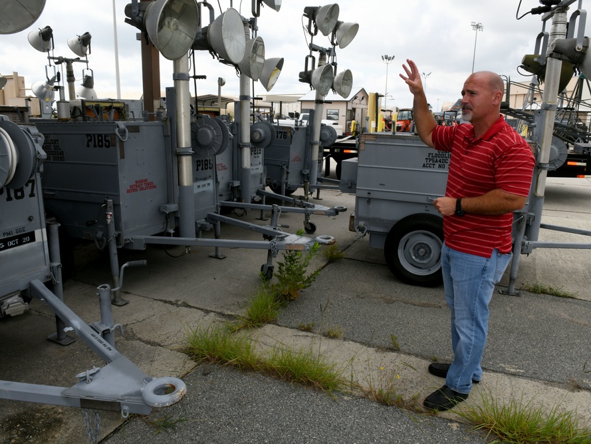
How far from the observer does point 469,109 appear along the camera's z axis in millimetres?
2818

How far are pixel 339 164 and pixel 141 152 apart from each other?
833 centimetres

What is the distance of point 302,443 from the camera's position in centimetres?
278

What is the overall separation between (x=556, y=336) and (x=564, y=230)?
2.33 m

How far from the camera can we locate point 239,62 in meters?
5.95

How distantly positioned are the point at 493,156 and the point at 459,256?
2.15 feet

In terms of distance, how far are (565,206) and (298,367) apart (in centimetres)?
982

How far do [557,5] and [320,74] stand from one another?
4.71m

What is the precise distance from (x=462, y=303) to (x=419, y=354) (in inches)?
40.0

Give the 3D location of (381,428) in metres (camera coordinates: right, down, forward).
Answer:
(0.54, 1.28, 2.90)

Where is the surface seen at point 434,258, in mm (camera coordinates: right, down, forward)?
(1586, 417, 5312)

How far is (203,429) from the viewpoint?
289 cm

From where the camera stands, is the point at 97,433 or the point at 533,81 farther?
the point at 533,81

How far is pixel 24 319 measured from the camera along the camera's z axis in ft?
14.8

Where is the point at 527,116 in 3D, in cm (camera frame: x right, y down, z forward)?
(505, -230, 1012)

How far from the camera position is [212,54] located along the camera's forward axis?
5.72 m

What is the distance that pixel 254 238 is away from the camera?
26.3ft

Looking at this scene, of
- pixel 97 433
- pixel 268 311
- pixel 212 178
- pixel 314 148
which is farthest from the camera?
pixel 314 148

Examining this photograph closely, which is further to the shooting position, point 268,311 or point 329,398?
point 268,311

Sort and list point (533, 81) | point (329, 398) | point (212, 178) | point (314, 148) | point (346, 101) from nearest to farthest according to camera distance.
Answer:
point (329, 398) < point (212, 178) < point (533, 81) < point (314, 148) < point (346, 101)

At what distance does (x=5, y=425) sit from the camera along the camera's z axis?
9.63ft

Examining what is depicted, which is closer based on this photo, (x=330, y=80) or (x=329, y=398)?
(x=329, y=398)

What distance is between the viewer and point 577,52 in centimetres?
463
